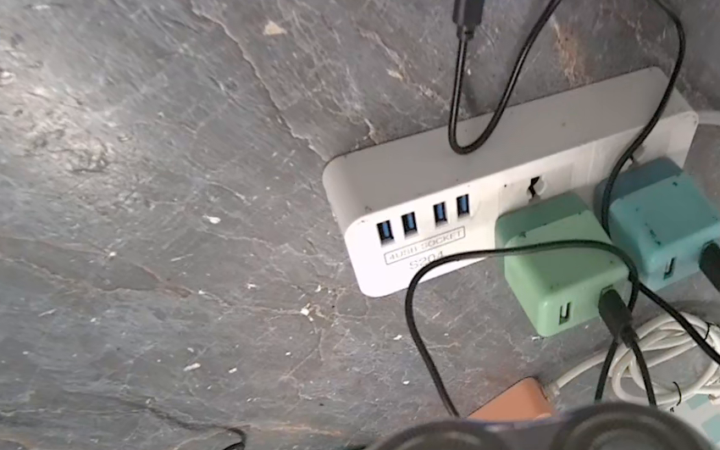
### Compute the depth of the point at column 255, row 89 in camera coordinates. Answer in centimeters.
20.3cm

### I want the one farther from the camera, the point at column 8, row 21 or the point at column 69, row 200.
the point at column 69, row 200

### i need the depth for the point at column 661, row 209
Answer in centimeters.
21.2cm

